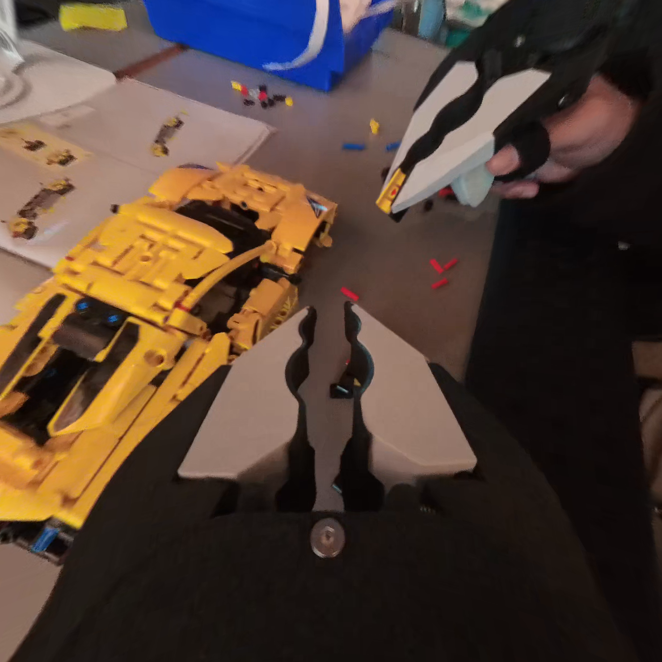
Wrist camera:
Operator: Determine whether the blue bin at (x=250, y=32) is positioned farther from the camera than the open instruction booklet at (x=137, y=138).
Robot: yep
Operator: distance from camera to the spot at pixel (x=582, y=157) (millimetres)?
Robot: 211 mm
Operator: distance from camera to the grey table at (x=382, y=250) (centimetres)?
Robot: 25.9 cm
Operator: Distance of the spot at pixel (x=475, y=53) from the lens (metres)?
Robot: 0.187 m
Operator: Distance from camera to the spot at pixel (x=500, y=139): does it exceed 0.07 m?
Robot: yep
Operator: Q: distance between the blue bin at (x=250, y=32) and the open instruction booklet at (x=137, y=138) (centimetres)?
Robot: 20.8 cm
